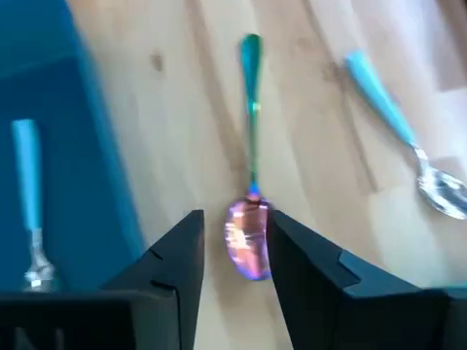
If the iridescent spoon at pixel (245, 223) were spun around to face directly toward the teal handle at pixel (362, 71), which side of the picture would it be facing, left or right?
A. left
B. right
B

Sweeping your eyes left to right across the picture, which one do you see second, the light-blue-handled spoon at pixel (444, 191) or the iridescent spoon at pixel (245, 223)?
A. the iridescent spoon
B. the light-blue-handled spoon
B

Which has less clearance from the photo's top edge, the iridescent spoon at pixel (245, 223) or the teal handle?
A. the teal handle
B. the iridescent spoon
A

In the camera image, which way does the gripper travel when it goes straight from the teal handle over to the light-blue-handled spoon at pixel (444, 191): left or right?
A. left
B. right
B

